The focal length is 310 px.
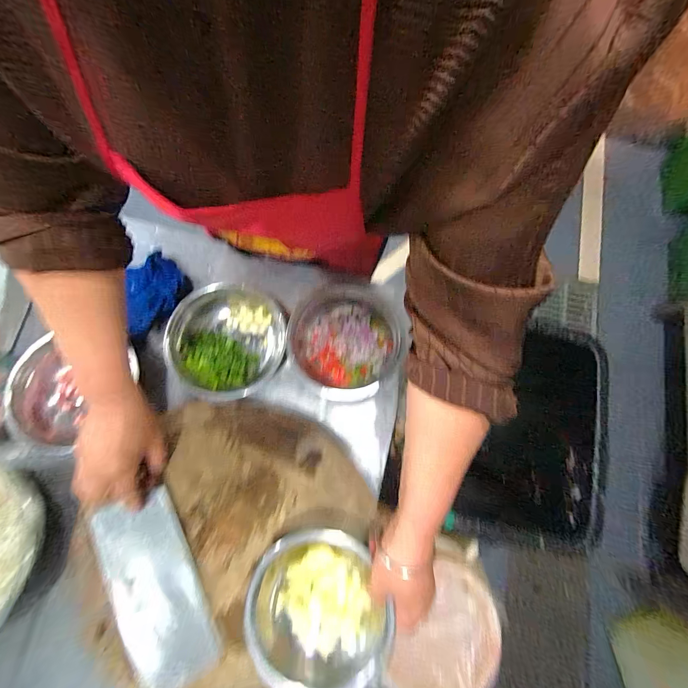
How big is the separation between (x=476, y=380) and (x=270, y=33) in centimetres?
28.0

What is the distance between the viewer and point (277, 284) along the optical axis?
538 mm

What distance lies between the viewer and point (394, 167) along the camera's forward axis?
0.211m

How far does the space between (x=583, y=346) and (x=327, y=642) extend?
72.2 cm

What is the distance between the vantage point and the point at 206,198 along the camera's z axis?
0.810 ft

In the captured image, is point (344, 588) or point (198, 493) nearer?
point (344, 588)

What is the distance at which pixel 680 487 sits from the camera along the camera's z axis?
108.8cm

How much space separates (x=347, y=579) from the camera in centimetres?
38.6

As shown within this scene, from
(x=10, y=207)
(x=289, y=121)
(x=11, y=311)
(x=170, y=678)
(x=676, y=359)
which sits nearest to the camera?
(x=289, y=121)

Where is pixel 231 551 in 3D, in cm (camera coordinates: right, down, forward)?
(-15.2, 27.9, 41.2)

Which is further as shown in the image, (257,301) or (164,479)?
(257,301)

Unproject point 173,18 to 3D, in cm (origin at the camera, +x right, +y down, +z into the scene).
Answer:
(-9.1, -17.3, 16.4)

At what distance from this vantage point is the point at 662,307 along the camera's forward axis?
131.9 centimetres

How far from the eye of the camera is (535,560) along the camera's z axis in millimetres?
1144

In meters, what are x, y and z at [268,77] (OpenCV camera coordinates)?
(-0.046, -0.160, 0.184)

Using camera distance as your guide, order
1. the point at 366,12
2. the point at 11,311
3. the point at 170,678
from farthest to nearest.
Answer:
1. the point at 11,311
2. the point at 170,678
3. the point at 366,12

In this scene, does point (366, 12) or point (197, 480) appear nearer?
point (366, 12)

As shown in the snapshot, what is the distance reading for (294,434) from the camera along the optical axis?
1.493 feet

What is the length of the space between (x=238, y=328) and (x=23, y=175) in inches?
12.14

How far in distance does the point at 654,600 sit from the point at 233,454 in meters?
1.520

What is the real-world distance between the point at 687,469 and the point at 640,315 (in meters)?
0.662

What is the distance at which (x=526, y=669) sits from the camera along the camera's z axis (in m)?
1.055

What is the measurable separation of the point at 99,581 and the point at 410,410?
1.507ft
